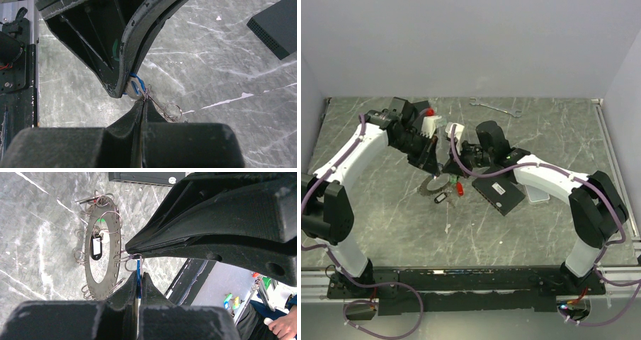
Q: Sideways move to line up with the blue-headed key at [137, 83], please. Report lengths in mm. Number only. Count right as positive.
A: -5
